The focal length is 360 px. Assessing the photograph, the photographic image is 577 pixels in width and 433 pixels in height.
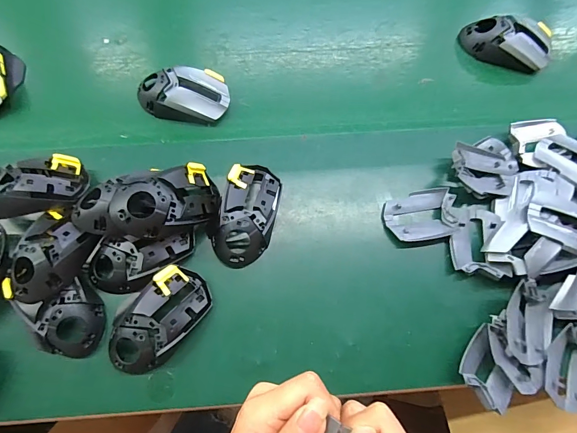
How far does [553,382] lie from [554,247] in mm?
134

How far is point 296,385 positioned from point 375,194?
276mm

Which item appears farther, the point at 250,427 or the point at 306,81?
the point at 306,81

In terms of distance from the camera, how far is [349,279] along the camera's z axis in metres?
0.400

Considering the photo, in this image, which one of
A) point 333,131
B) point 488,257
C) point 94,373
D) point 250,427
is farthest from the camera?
point 333,131

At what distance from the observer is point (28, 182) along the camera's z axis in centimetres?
34.4

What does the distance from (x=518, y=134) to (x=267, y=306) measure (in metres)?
0.373

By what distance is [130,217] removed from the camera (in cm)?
32.7

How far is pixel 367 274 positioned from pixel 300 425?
0.226 m

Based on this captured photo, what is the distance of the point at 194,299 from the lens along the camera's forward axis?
0.359m

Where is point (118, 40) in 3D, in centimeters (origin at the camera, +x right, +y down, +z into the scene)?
(-24.6, -25.4, 50.1)

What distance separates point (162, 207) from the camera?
0.336 meters

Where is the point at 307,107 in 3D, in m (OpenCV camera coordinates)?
(0.023, -0.140, 0.472)

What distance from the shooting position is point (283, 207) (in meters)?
0.421

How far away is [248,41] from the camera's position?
52.6 centimetres

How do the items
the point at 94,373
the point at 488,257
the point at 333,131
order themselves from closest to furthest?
the point at 94,373, the point at 488,257, the point at 333,131

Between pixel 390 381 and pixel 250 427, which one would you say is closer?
pixel 250 427

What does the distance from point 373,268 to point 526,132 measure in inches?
10.42

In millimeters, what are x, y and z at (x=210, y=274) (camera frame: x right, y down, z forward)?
(-87, 65, 384)

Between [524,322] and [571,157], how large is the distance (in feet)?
0.719

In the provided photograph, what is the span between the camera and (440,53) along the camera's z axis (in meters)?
0.534

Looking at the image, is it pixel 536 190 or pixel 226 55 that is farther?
pixel 226 55

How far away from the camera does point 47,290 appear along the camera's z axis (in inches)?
12.78
